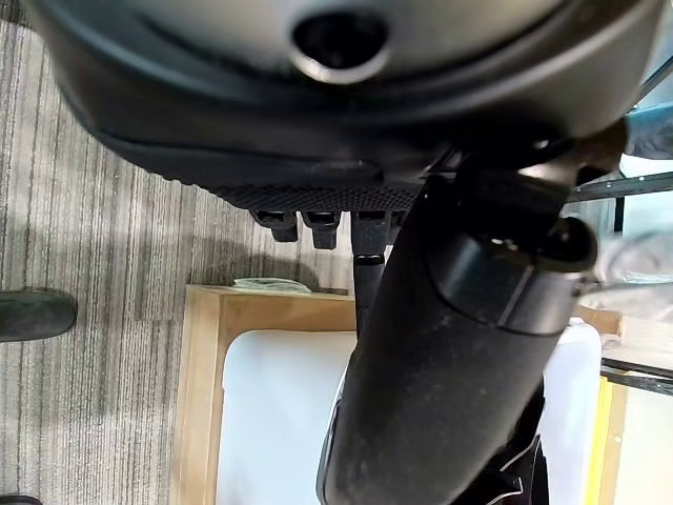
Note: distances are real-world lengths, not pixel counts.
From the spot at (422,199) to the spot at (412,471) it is 7.2 cm.
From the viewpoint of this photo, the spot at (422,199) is 7.2 cm away.
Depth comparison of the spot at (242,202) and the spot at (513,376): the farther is the spot at (242,202).
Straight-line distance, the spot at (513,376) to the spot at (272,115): 7.3 cm.
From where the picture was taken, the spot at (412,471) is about 8.7 cm away.
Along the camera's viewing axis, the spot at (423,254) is 7.1 cm out.
